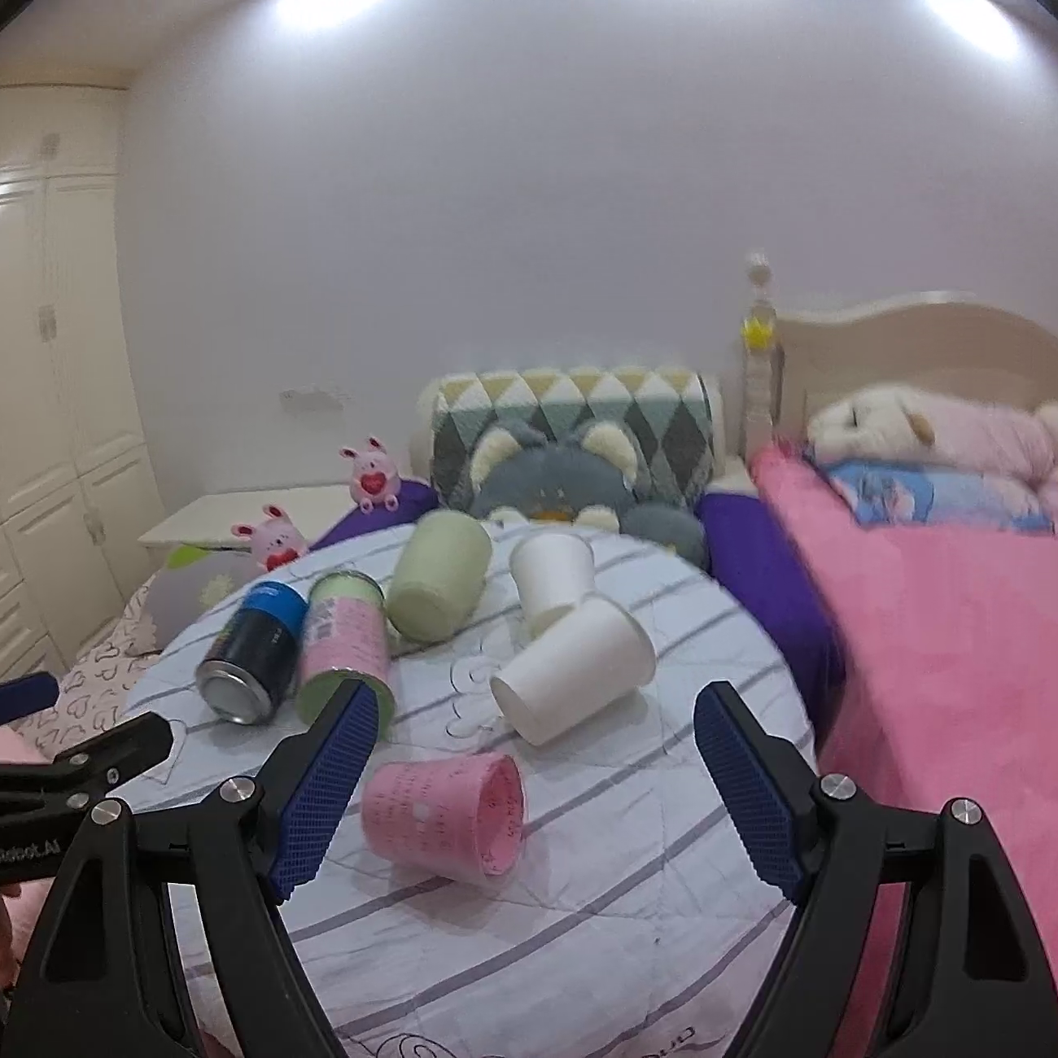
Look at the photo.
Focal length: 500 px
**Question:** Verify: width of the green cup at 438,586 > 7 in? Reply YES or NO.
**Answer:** NO

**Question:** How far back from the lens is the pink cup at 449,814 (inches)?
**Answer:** The depth is 7.7 in.

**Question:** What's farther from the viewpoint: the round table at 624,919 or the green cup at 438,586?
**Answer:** The green cup, by depth.

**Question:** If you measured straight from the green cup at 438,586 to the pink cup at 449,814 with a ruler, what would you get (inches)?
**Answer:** The distance is about 8.4 in.

